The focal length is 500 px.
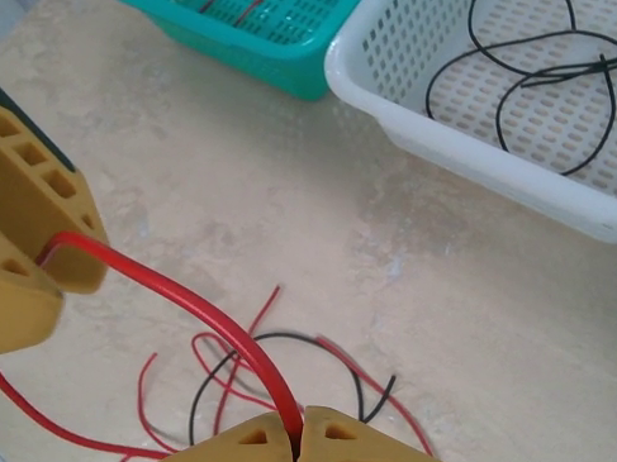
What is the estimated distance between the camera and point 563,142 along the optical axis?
39.3 centimetres

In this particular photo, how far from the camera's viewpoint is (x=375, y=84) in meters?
0.39

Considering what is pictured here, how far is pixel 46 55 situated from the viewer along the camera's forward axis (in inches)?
22.08

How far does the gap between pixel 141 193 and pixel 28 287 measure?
367 mm

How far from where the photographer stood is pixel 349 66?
0.35m

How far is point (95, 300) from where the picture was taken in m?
0.42

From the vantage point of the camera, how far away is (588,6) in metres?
0.44

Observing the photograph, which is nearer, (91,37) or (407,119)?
(407,119)

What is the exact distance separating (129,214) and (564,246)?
36.2 centimetres

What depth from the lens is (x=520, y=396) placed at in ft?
1.09

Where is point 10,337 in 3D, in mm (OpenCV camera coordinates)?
(-69, 25, 112)

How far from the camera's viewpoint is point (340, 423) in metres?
0.08

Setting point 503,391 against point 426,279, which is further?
point 426,279

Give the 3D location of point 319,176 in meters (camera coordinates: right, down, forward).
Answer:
(0.010, -0.046, 0.430)

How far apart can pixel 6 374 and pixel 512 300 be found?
0.42m

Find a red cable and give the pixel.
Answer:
[185,303]

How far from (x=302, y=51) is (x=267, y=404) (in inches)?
9.97

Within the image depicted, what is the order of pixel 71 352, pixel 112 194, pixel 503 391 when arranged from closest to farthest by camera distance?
1. pixel 503 391
2. pixel 71 352
3. pixel 112 194
